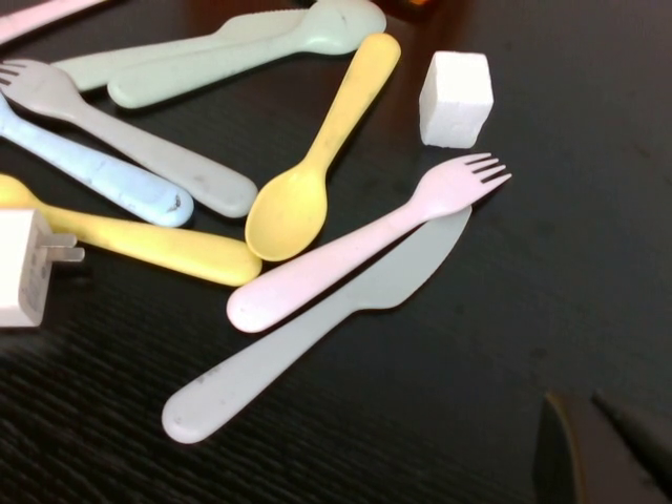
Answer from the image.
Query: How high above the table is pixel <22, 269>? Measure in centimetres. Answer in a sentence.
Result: It's 2.6 centimeters up.
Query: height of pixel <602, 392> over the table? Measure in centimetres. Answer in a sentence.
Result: Its height is 0.0 centimeters.
